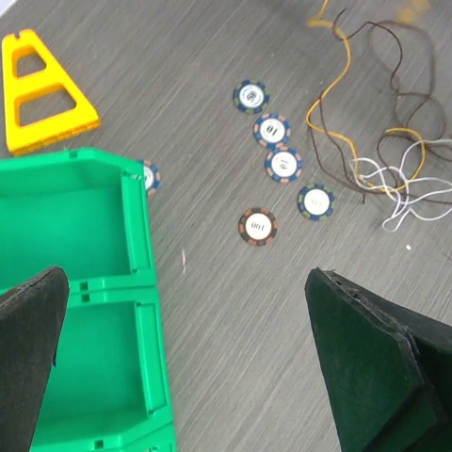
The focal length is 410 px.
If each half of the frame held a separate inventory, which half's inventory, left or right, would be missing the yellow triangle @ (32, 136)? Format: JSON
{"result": "right"}
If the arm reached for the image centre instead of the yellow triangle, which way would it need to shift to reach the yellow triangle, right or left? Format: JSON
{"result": "left"}
